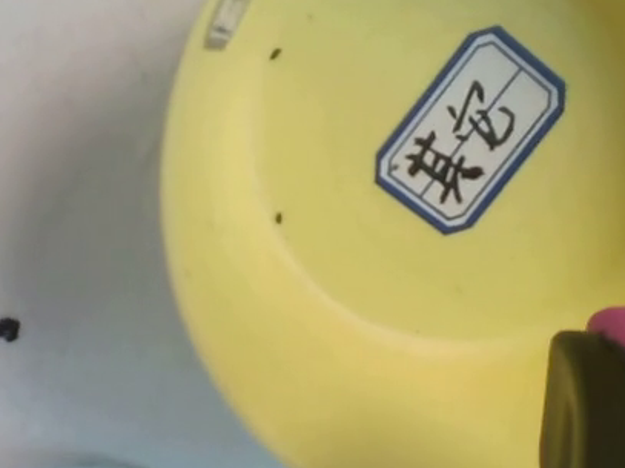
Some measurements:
Quick one: depth of the spot at [59, 36]?
A. 14.3 in
B. 6.9 in
B. 6.9 in
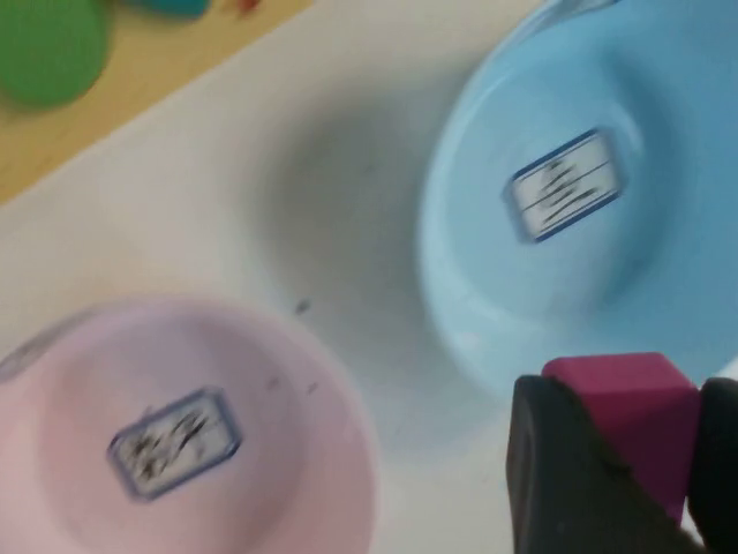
Quick one: depth of the blue bowl at [577, 266]?
A. 9.9 in
B. 6.7 in
C. 21.5 in
D. 14.6 in
A. 9.9 in
